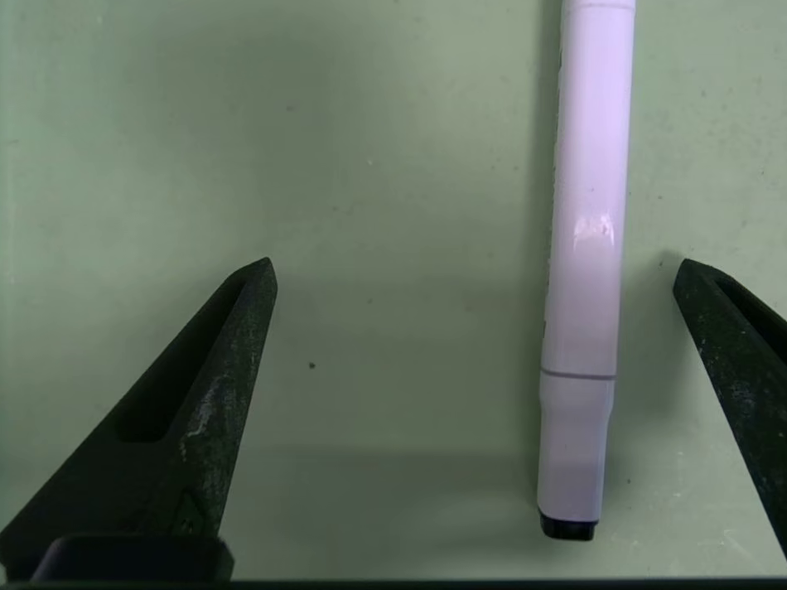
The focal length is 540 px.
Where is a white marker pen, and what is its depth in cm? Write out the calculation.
Pixel: (586, 266)
Edges: (549, 263), (621, 267)
Span in pixels = √((621 - 549)² + (267 - 263)²) = 72 px
Physical span ≈ 1.6 cm
Depth = focal length · physical span / span in pixels = 540 · 1.6 / 72 = 12.0 cm
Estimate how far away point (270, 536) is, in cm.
13.6
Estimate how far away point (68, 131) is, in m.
0.137
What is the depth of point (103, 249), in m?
0.138
